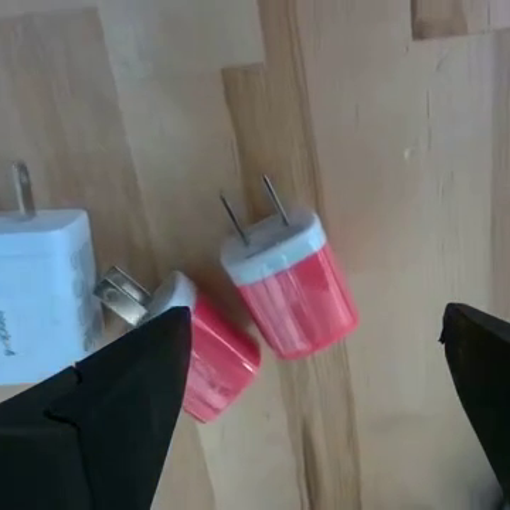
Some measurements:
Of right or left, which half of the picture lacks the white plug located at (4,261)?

right

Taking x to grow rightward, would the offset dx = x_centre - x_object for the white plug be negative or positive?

positive

